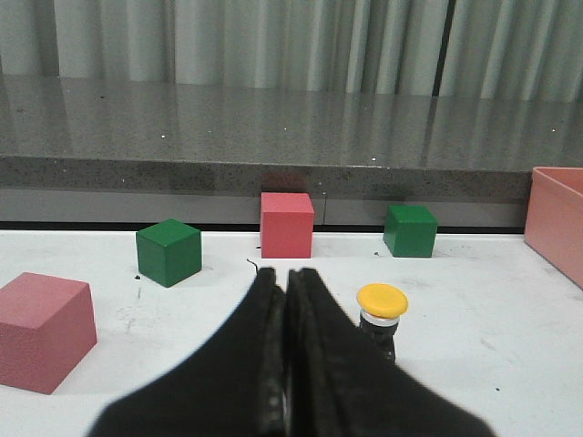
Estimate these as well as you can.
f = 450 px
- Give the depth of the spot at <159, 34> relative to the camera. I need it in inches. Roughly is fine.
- The spot at <159, 34> sits about 40 in away.
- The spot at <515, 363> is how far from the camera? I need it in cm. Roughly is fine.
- That's 38 cm.
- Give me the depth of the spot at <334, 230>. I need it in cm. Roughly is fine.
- Close to 60 cm.
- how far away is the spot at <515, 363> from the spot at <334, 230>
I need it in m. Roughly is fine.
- It comes to 0.28 m.
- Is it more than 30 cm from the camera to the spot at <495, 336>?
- yes
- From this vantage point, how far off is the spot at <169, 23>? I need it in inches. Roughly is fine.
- Close to 40 in.
